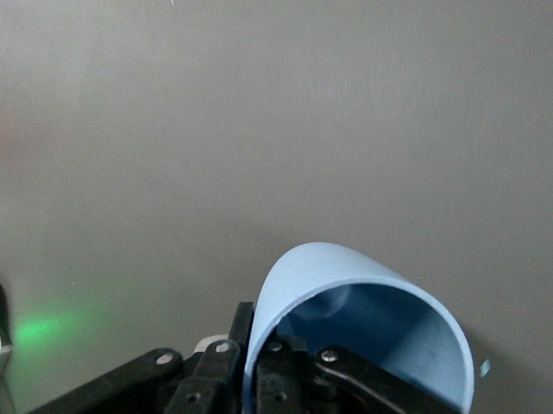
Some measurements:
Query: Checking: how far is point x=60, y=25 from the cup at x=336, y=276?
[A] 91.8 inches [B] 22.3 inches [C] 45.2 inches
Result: B
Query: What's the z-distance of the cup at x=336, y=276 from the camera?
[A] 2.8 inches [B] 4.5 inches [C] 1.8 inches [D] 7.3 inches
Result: B
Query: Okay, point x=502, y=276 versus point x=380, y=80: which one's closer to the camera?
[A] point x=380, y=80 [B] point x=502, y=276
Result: B
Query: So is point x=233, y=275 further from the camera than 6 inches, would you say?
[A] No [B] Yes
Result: B
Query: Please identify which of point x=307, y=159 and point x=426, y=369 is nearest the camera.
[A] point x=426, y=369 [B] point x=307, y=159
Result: A
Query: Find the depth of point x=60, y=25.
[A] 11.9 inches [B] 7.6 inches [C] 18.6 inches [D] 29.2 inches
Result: C
